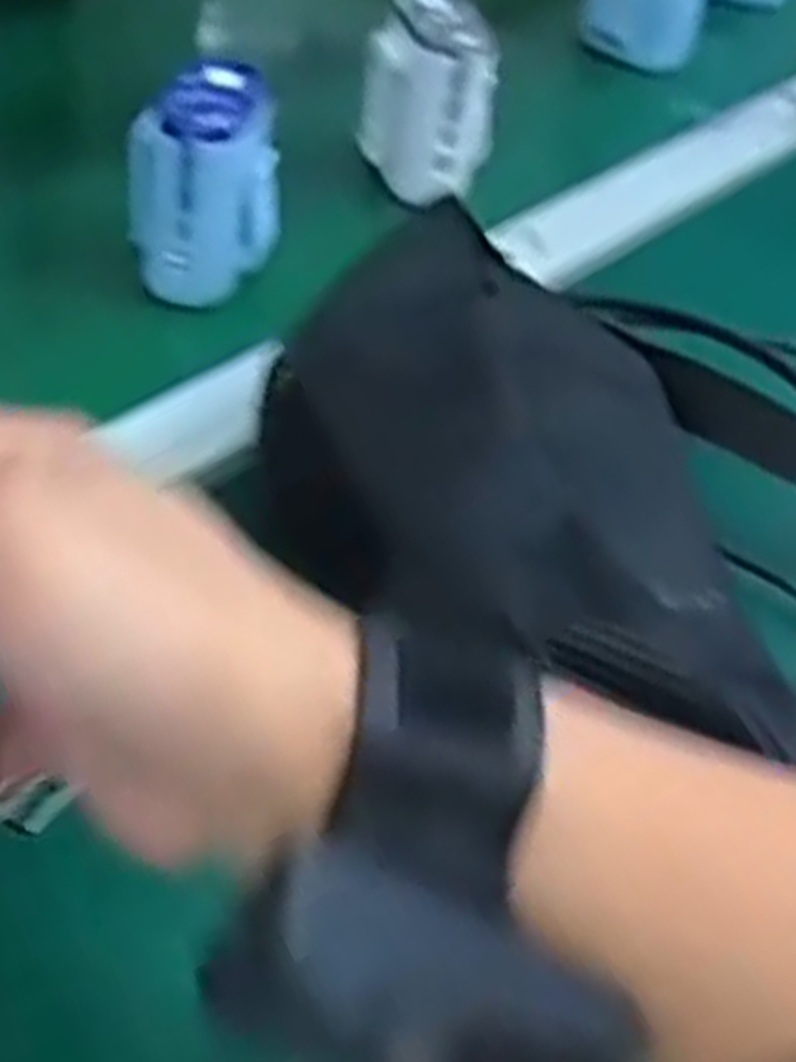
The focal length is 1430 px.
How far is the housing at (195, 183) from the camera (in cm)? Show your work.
Edge pixels: (199, 60), (207, 308)
True size: about 10.3 cm
Apparent size = sqrt((207 - 199)^2 + (308 - 60)^2) = 248 px
Distance = focal length * true size / apparent size = 1430 * 10.3 / 248 = 59.4 cm
